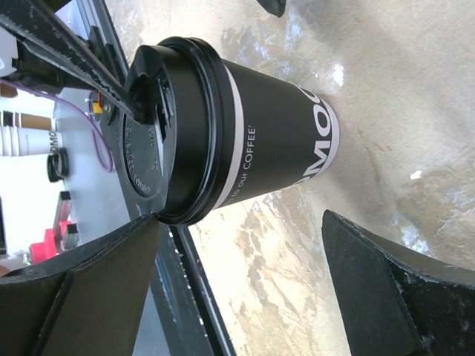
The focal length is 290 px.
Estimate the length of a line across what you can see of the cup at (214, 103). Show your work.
True size ≈ 7.6 cm
Edges: (190, 39), (250, 197)
Apparent size = √((250 − 190)² + (197 − 39)²) = 169 px
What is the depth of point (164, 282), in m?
0.407
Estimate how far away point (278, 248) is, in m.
0.245
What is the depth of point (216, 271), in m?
0.319
